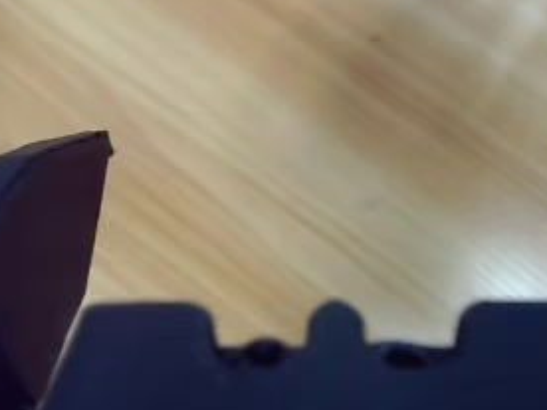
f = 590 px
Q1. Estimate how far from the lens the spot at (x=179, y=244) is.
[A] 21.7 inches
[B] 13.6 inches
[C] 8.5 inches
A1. B

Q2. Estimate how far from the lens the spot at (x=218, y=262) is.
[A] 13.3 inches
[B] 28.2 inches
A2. A

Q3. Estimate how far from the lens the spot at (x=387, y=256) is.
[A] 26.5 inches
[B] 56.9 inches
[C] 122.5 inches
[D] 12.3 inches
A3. D

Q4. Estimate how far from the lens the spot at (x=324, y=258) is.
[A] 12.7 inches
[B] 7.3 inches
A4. A

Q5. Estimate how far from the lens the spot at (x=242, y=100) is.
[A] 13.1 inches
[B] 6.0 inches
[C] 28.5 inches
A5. A

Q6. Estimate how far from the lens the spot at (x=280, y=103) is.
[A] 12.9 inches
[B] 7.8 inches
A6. A

